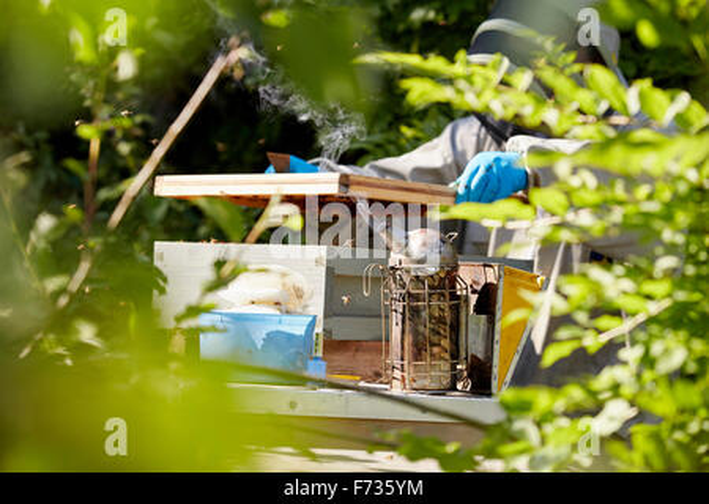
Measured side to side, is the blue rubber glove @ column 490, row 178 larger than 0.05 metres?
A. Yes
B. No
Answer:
A
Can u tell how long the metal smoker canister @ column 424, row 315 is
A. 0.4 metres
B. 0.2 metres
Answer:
B
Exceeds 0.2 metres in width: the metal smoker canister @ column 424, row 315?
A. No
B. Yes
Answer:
A
